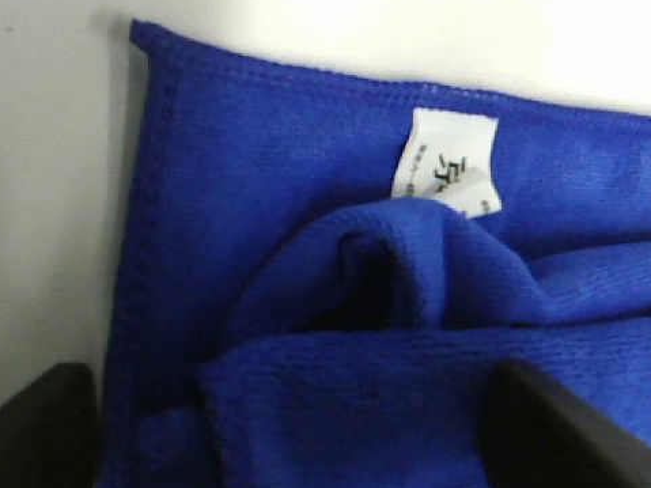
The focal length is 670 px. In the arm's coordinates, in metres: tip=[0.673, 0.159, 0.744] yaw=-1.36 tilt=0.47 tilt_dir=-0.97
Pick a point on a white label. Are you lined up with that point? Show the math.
White label: at (445, 163)
Going straight down, the gripper lands at: (289, 411)
Gap right in the image ≈ 0.051 m
Gap up in the image ≈ 0.041 m
Image right, in the arm's axes = (cos(yaw), sin(yaw)) = (cos(-1.36), sin(-1.36)) = (0.209, -0.978)
Image up, in the arm's axes = (-sin(yaw), cos(yaw)) = (0.978, 0.209)
Move = gap right * image right + gap up * image up = 0.051 * (0.209, -0.978) + 0.041 * (0.978, 0.209) = (0.051, -0.041) m
Goal = tip + move = (0.673, 0.159) + (0.051, -0.041) = (0.724, 0.118) m
Length of the move = sqrt(0.051^2 + (-0.041)^2) = 0.065 m
Lined up (within 0.02 m)? 0.065 >= 0.02, so no
